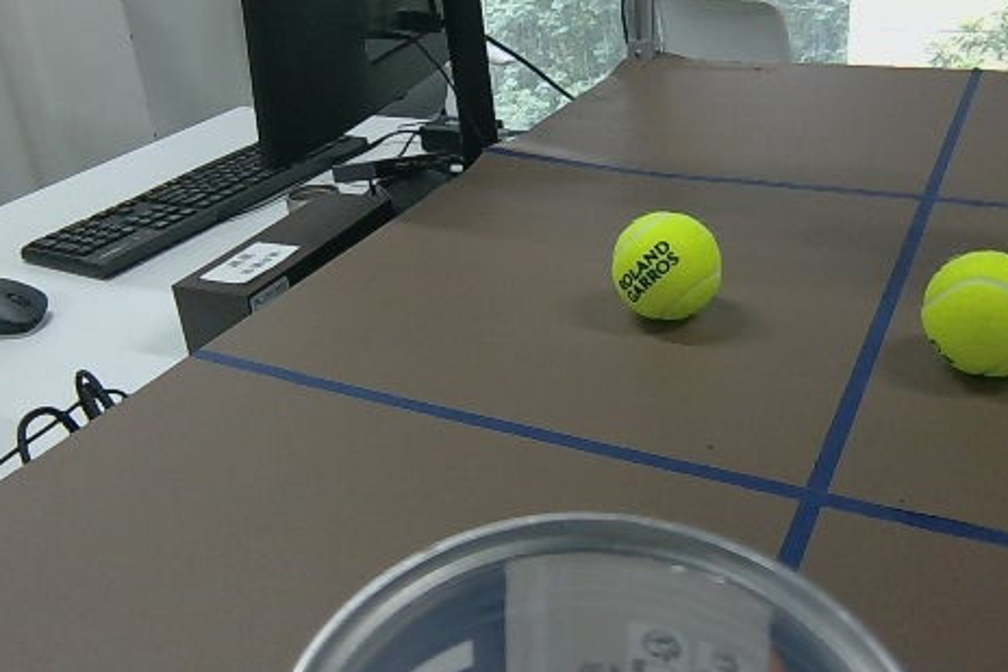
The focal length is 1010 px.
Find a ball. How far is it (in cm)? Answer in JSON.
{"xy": [989, 318], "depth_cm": 53.1}
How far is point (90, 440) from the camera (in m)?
0.573
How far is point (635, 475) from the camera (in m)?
0.504
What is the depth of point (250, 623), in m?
0.433
